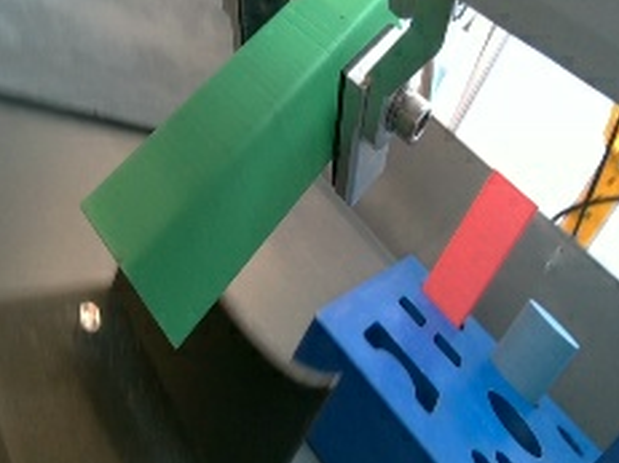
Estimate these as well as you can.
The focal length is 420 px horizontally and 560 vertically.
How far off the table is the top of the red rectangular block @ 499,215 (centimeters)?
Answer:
13.9 centimetres
